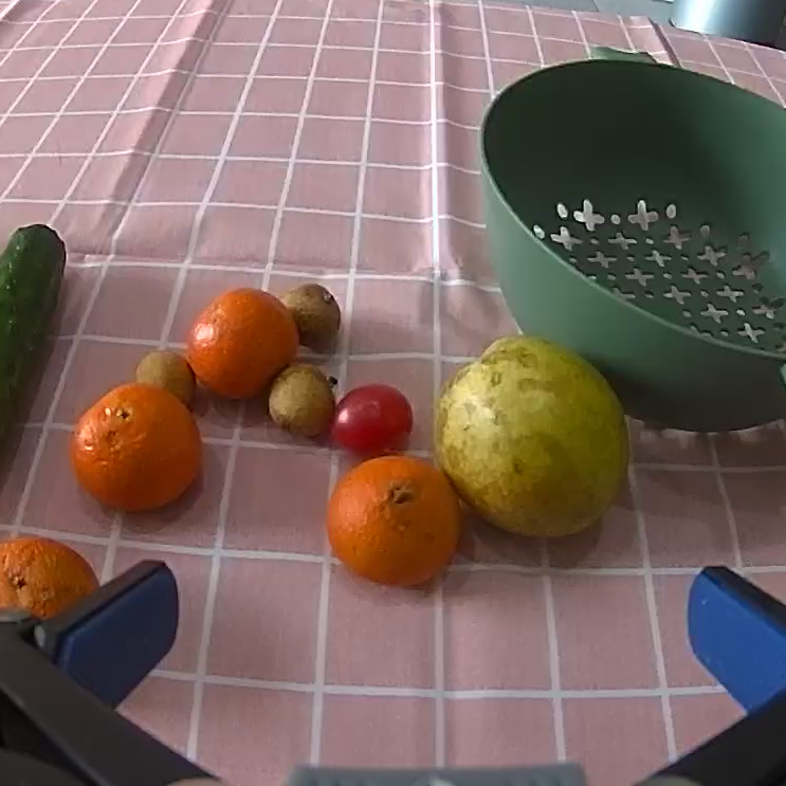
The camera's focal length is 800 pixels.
Q1. Compared with the green colander, which side is the large yellow-green pomelo-like fruit seen at x=532, y=436 on in the image, left or right?
A1. left

Q2. With respect to the camera, is the large yellow-green pomelo-like fruit seen at x=532, y=436 moved farther or closer when it's brought to the green colander?
A2. farther

Q3. Can you tell me if the large yellow-green pomelo-like fruit seen at x=532, y=436 is too wide for a gripper that opens to 3 cm? Answer yes or no.
A3. yes

